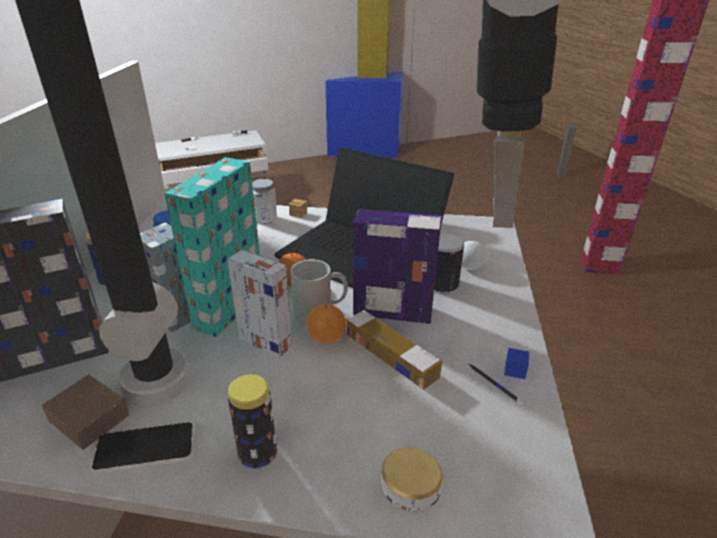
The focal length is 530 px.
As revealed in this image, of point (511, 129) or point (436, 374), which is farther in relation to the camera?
point (436, 374)

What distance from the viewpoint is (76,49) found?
1.982ft

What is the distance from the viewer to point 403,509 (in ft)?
2.388

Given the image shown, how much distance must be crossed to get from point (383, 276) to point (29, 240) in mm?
624

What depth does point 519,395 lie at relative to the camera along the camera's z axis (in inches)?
36.17

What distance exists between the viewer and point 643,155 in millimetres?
2217

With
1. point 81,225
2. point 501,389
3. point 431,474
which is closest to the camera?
point 431,474

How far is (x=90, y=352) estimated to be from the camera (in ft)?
3.173

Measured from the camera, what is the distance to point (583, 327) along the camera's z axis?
2.190m

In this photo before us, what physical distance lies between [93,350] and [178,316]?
169 millimetres

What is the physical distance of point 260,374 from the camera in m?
0.946

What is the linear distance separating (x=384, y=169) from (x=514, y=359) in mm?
590

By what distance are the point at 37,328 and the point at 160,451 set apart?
0.336 metres

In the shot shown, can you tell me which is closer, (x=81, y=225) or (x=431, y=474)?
(x=431, y=474)

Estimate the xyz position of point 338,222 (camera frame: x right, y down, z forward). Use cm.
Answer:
(-5.3, -12.4, 141.0)

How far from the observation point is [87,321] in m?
0.934

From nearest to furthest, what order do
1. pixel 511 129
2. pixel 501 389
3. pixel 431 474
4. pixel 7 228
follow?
pixel 511 129
pixel 431 474
pixel 7 228
pixel 501 389

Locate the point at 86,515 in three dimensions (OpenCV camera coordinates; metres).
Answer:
(-0.680, 0.616, 1.272)

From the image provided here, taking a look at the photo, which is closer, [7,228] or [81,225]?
[7,228]

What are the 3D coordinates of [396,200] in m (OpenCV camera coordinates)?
(0.091, -0.170, 1.314)

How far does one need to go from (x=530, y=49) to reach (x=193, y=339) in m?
0.789

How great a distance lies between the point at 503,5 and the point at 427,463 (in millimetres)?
580

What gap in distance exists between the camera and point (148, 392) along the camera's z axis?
859 mm
